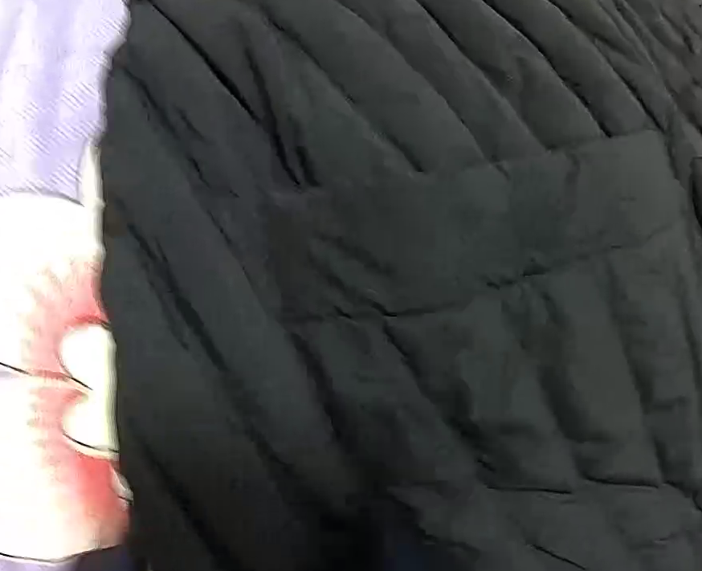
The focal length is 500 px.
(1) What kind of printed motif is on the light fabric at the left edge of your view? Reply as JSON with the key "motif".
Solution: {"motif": "flower"}
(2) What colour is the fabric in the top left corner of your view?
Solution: The fabric in the top left corner is pale lavender.
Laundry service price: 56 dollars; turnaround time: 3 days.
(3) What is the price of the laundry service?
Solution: The laundry service costs 56 dollars.
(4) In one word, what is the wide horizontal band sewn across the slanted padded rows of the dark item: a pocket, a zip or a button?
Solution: Pocket
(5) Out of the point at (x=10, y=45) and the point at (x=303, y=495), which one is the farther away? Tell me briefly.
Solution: I think the point at (x=10, y=45).
